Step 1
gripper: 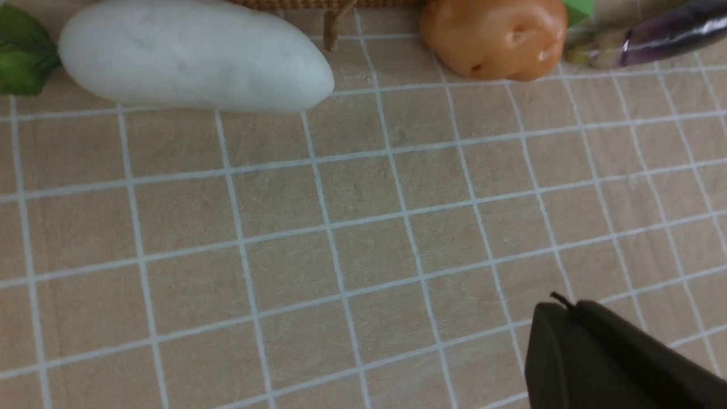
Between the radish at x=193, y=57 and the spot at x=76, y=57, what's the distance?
About 2.0 inches.
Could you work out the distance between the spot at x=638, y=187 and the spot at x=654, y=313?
About 3.5 inches.
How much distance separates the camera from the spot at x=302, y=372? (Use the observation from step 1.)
About 10.3 inches.
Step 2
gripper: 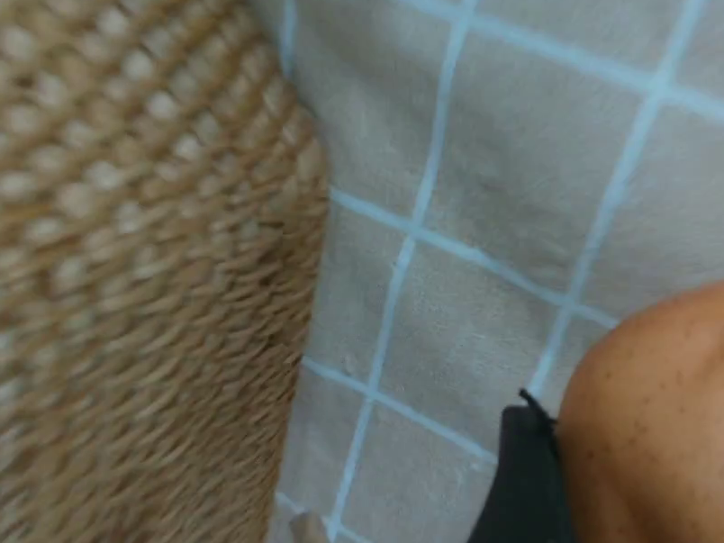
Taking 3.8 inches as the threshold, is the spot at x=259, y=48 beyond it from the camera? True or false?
True.
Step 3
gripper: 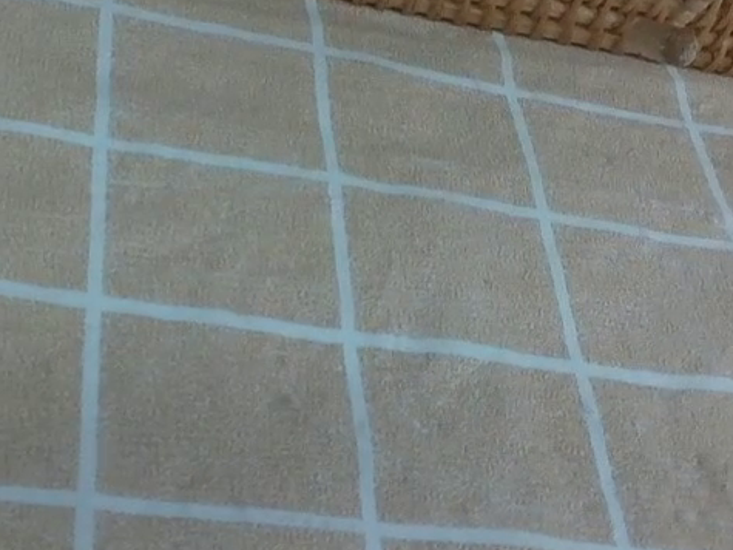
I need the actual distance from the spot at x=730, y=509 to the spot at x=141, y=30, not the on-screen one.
About 6.1 inches.
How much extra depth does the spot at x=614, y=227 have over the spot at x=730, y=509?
About 1.8 inches.
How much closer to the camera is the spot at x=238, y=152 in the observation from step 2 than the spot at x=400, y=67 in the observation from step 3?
7.0 inches.
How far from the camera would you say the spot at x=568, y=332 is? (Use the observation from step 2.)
About 6.5 inches.
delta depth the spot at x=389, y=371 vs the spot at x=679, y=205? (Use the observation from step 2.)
About 1.8 inches.
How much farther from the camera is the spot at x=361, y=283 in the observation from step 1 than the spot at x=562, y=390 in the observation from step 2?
4.5 inches.
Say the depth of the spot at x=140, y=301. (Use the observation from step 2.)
About 5.4 inches.
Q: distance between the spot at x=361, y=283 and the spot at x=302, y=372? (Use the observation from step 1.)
About 2.2 inches.
